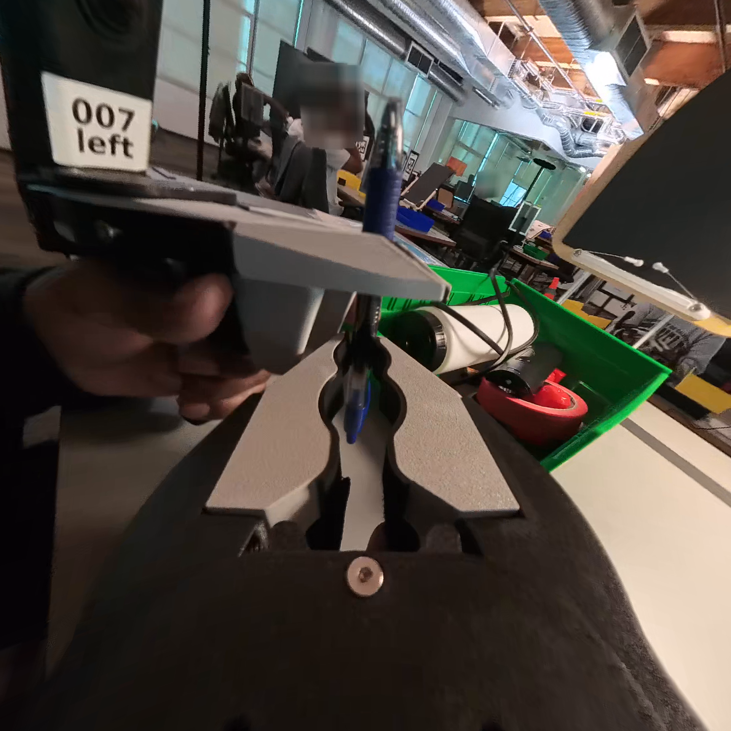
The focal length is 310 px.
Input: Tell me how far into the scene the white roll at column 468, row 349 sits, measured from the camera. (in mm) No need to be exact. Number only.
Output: 315
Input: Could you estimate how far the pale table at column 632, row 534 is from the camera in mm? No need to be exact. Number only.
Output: 261
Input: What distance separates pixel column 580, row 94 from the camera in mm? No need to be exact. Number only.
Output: 4755
